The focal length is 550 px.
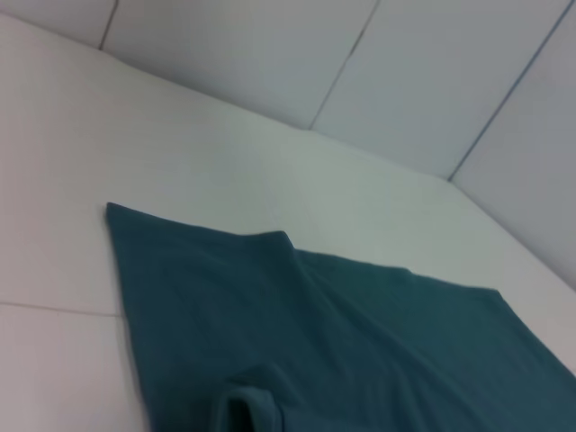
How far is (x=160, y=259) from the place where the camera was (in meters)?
0.442

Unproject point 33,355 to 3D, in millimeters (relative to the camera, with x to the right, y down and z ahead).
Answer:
(-139, 76, 309)

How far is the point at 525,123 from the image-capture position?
3.640 ft

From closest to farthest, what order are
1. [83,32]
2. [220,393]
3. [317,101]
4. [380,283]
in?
[220,393] → [380,283] → [83,32] → [317,101]

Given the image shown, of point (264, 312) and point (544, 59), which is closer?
point (264, 312)

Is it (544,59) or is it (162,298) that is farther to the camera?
(544,59)

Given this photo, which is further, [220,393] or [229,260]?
[229,260]

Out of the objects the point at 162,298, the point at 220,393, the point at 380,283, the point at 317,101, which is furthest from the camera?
the point at 317,101

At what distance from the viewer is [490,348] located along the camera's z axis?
0.588 metres

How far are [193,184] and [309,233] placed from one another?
0.141m

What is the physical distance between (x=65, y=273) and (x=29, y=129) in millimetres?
216

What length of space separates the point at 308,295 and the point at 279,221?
0.468 feet

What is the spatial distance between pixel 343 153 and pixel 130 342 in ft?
2.351

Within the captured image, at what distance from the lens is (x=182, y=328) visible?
383 millimetres

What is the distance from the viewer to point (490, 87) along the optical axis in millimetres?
1122

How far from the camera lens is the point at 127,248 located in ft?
1.427

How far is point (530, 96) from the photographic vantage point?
43.73 inches

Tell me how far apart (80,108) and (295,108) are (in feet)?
1.487

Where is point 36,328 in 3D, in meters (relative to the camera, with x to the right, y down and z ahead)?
(-0.145, 0.064, 0.327)

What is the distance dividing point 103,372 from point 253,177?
0.407 metres

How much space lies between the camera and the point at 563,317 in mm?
797

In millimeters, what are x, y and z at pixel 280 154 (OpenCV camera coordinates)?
(-3, -100, 833)

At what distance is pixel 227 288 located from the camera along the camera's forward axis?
45.1 centimetres
